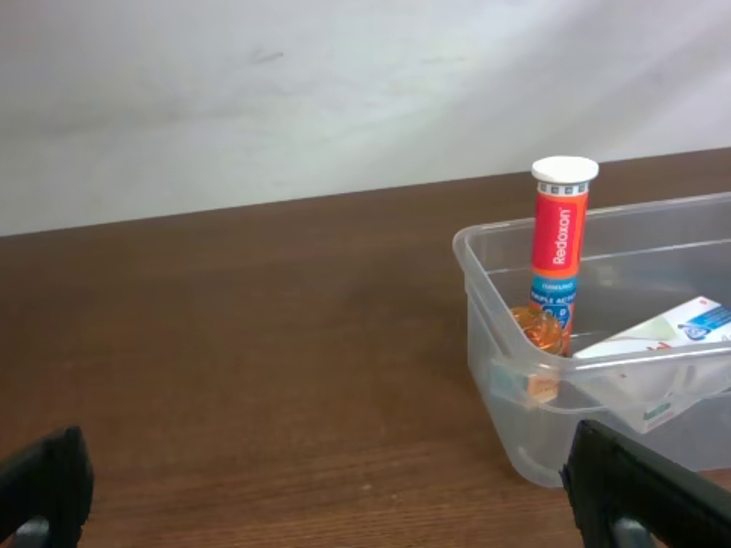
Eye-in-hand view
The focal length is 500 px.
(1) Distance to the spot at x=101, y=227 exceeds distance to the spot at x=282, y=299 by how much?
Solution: The spot at x=101, y=227 is farther by 165 millimeters.
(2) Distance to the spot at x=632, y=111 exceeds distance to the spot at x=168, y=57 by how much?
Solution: The spot at x=632, y=111 is farther by 94 millimeters.
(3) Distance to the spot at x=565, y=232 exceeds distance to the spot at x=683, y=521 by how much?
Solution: The spot at x=565, y=232 is farther by 224 millimeters.
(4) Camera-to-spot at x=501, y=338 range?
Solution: About 241 millimeters.
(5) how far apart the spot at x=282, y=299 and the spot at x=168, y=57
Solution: Somewhere around 307 millimeters.
